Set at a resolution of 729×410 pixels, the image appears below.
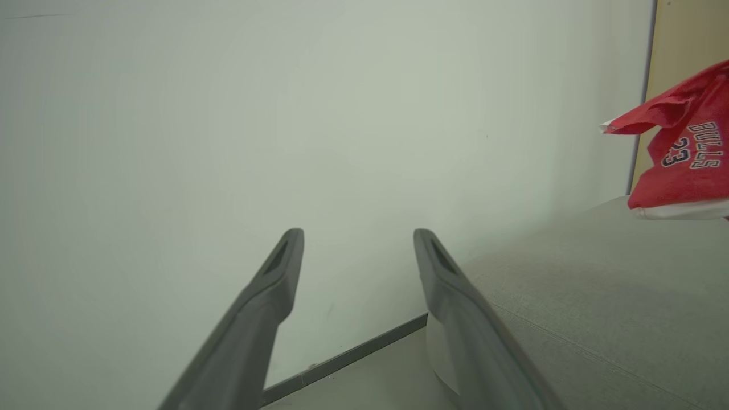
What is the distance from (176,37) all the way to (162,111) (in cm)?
13.4

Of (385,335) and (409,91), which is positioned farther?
(385,335)

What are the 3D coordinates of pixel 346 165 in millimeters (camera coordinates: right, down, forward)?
(-45, -130, 688)

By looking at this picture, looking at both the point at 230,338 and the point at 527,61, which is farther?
the point at 527,61

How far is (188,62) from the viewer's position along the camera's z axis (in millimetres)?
495

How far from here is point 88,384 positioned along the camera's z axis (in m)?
0.503

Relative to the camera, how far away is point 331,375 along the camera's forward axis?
0.782 metres

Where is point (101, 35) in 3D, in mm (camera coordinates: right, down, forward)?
(-436, -302, 427)

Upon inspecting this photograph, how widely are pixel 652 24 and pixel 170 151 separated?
2.193 metres

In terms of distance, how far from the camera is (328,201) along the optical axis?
2.254ft

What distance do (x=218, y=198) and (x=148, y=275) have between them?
0.662ft

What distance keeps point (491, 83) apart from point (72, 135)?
1014 millimetres

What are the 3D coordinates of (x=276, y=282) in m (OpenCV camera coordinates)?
(-0.025, 0.019, 0.080)

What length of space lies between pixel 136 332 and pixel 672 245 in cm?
111.9

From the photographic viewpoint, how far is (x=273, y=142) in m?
0.596

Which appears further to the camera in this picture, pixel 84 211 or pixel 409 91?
pixel 409 91

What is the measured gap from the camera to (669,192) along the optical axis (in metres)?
0.330

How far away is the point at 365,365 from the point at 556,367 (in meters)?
0.550

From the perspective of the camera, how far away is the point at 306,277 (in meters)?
0.700

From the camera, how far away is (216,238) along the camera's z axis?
0.582 m

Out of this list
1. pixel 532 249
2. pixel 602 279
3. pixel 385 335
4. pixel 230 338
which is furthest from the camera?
pixel 385 335

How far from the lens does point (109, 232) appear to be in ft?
1.608

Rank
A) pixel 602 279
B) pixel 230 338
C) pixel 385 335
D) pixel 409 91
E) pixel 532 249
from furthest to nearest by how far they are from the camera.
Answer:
pixel 385 335 > pixel 409 91 > pixel 532 249 > pixel 602 279 > pixel 230 338
